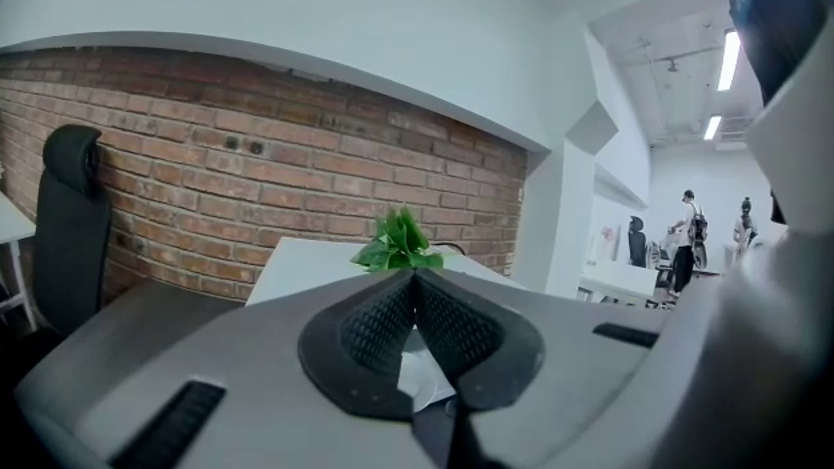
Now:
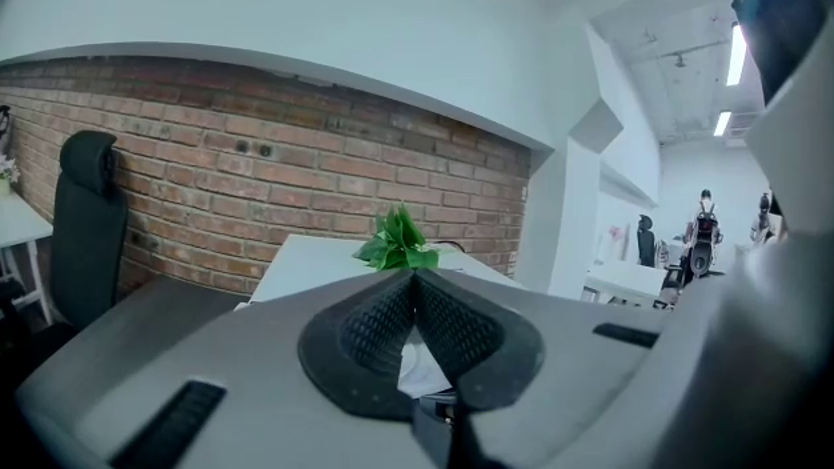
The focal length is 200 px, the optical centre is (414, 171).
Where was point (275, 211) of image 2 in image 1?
[266, 212]
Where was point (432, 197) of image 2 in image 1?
[429, 198]
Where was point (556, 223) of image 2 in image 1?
[552, 224]
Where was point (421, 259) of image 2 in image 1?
[425, 262]
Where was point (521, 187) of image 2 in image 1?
[517, 188]
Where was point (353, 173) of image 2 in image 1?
[349, 173]
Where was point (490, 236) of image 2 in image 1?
[487, 237]
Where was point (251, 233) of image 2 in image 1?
[240, 235]
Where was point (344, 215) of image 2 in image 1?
[339, 216]
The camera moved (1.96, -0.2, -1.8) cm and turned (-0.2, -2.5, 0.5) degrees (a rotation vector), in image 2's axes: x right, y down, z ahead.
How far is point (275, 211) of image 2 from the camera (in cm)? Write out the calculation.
In image 1: (266, 212)
Lens distortion: too large to triangulate
Depth by eye ≈ 49.1 cm
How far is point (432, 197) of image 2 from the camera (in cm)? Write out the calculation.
In image 1: (429, 198)
Lens distortion: small
Corrected for the turn = (429, 198) rotated by (0.2, 2.5, -0.5) degrees = (438, 197)
Parallax in x = 438 - 432 = 6 px, too small to triangulate
Depth by eye ≈ 68.5 cm
